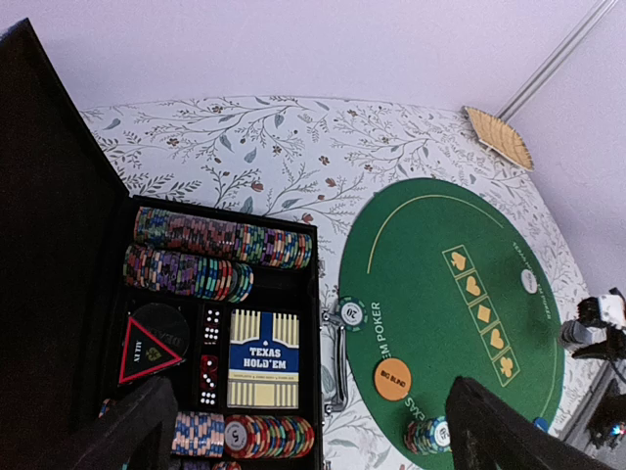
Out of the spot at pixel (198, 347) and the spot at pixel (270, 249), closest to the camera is the spot at pixel (198, 347).
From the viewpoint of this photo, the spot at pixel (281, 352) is 29.3 cm away.
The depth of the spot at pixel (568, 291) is 56.9 cm.
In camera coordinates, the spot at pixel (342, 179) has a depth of 46.8 cm.
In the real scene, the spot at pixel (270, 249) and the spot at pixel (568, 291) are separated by 65.9 cm, point to point.
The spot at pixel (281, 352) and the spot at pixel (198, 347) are 7.7 cm apart.
